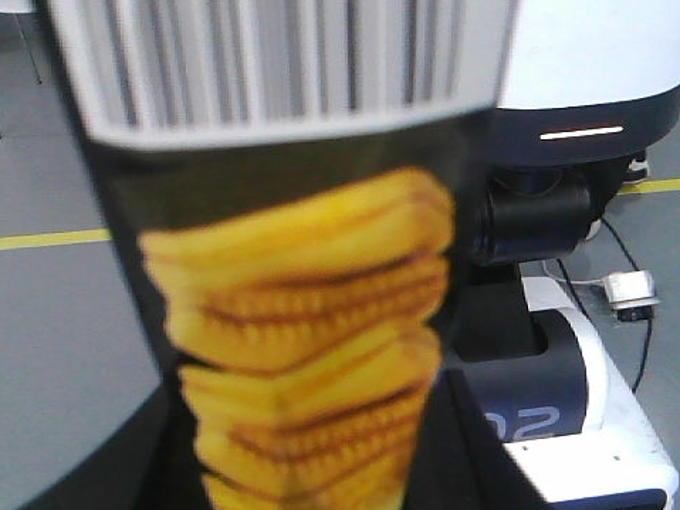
How far away from the viewer does the dark biscuit packet at x=308, y=398 sit? Report lengths in m. -> 0.073 m or so.
what is distance between pixel x=578, y=51 and pixel x=578, y=368
Report lengths in m. -> 0.506 m
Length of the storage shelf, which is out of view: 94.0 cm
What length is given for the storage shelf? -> 94.0 cm
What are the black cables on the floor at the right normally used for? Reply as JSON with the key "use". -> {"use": "carrying electrical power or signals"}
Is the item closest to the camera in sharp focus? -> No, the item closest to the camera looks blurry.
Report the point-to-point distance between the dark biscuit packet at x=308, y=398 and the biscuit pack at x=301, y=354. Report lengths in m. -> It comes to 0.006 m.
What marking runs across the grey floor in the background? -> A yellow line runs across the floor.
Estimate the distance between the camera and pixel x=578, y=51. Report lengths in m. -> Depth: 0.612 m.
